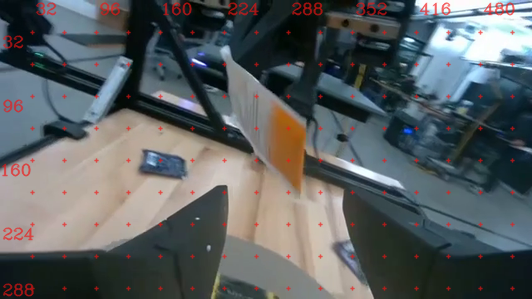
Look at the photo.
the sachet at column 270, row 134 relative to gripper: Left by 0.3 inches, up by 0.6 inches, forward by 1.4 inches.
